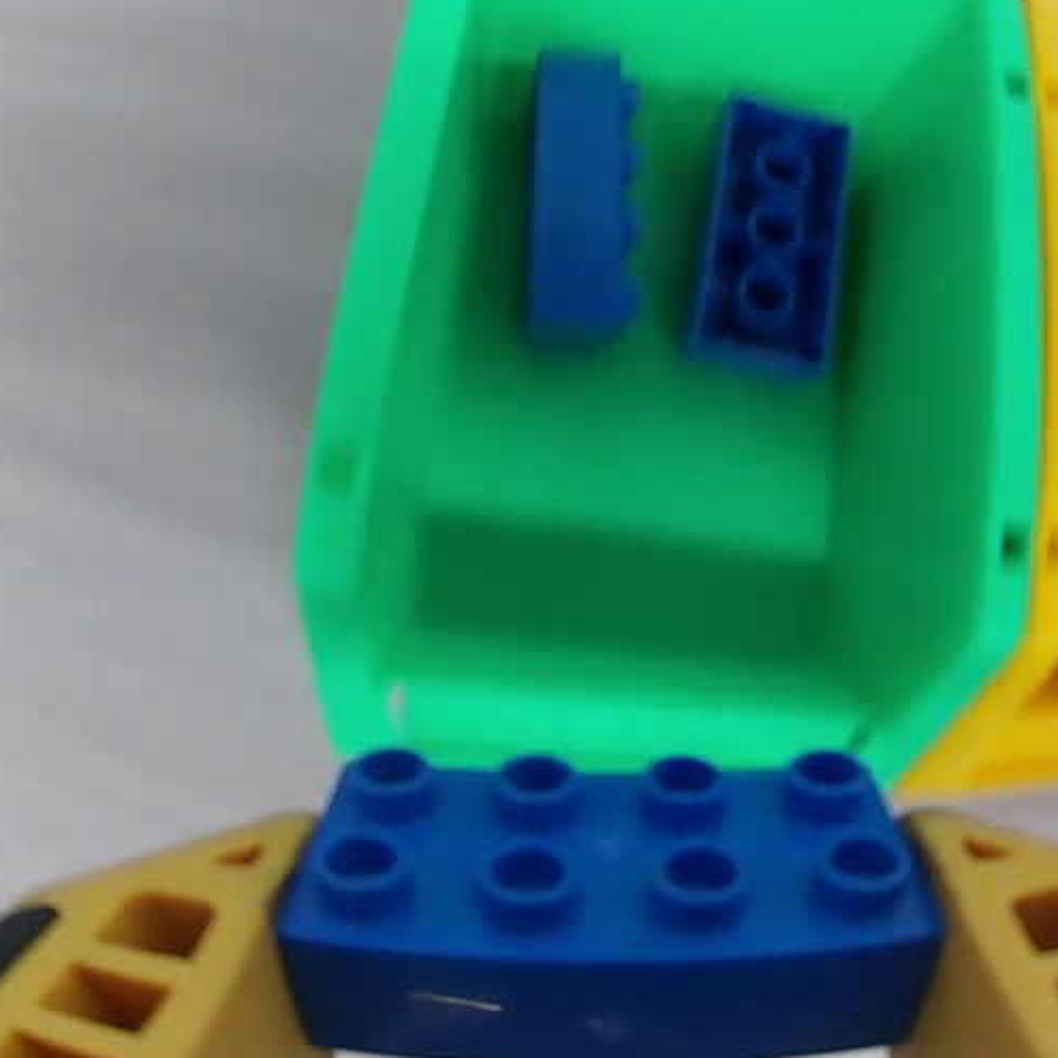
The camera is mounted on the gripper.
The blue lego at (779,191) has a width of 3.1 cm.
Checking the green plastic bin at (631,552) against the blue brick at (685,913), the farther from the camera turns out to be the green plastic bin.
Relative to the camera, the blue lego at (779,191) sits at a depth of 19.6 cm.
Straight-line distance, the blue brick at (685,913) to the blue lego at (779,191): 16.7 cm.
